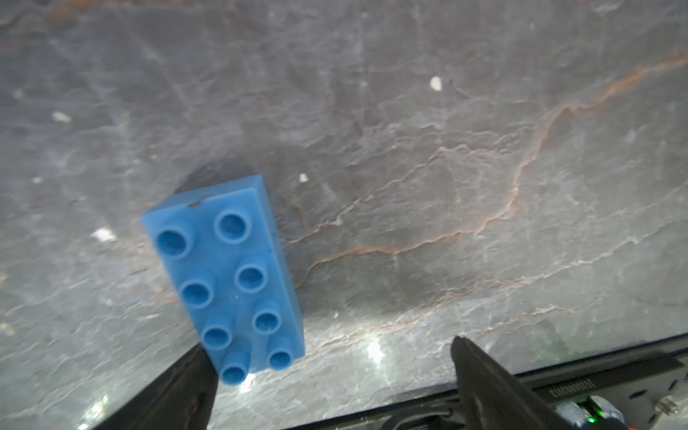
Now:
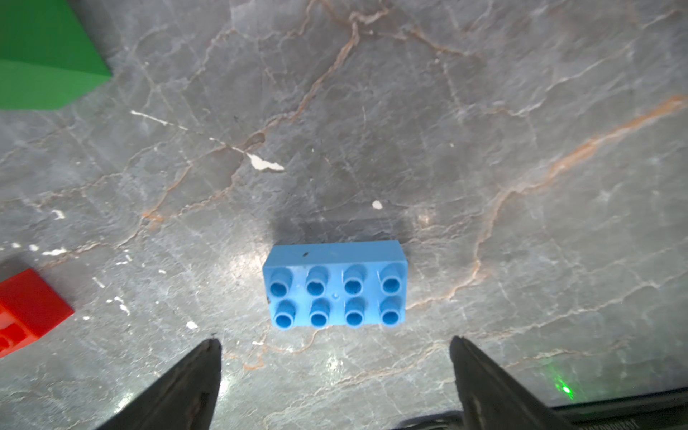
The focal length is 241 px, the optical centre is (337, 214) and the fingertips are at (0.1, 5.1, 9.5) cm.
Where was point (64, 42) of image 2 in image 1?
out of view
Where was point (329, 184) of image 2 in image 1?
[386, 29]
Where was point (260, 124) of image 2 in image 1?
out of view
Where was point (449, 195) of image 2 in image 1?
[512, 94]
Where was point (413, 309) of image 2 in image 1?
[438, 243]
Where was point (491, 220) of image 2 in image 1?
[541, 139]
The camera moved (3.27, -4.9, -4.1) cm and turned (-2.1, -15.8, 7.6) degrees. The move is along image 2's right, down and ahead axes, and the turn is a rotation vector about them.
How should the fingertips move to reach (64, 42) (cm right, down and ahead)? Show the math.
Same point in image 1: out of view, so can't triangulate
Depth by eye: about 8.4 cm
Right of the camera: about -9.6 cm
Down from the camera: about -5.6 cm
Offset = (right, down, depth) - fingertips = (-9.6, -5.6, 8.4) - (0.1, 5.1, 9.5) = (-9.7, -10.7, -1.1) cm
Between the fingers? no
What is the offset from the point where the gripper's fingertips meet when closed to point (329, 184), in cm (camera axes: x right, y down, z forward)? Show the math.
Same point in image 1: (386, 29)
Lens distortion: small
With the camera's turn undone = (386, 29) rotated by (2.1, 15.8, -7.6) degrees = (434, -13)
Disparity in y = -13 - 184 = -197 px
Pixels from centre = -13 - 214 = -227 px
Depth = (focal length * move down - pixels from centre * move ahead) / disparity = (241 * (-4.9) - (-227) * (-4.1)) / (-197) = (-1180.9 - 930.7) / (-197) = -2111.6 / (-197) = 10.7 cm
Right of the camera = (x - centre x) * depth / focal length = (329 - 337) * 10.7 / 241 = -0.4 cm
Down from the camera = (y - centre y) * depth / focal length = (184 - 214) * 10.7 / 241 = -1.3 cm
Offset = (right, down, depth) - fingertips = (-0.4, -1.3, 10.7) - (0.1, 5.1, 9.5) = (-0.5, -6.4, 1.2) cm
Between the fingers? no
